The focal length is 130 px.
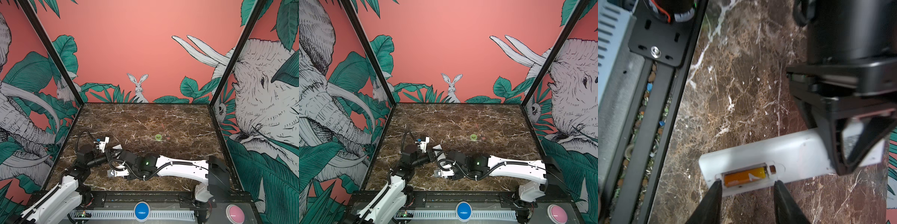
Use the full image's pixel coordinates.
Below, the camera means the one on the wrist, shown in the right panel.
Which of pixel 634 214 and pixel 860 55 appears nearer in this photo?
pixel 860 55

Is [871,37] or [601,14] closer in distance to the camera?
[871,37]

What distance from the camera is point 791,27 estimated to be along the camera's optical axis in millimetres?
319

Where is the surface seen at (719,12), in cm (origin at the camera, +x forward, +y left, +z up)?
(24.8, 5.4, 18.0)

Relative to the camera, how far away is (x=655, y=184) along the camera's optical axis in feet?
0.619

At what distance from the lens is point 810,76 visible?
0.095m

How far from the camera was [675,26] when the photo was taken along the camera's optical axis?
207 mm

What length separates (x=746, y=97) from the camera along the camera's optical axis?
0.257 meters

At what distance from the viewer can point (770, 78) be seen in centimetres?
28.3

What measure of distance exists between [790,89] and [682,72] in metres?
0.180

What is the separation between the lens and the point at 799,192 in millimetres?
292

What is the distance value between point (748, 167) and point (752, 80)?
0.181m

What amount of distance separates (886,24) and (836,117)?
5.0 centimetres

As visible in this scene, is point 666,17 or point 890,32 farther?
point 666,17

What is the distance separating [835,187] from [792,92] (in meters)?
0.360

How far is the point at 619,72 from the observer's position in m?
0.181

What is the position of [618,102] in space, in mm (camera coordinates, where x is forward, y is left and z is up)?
(178, 184, 13)
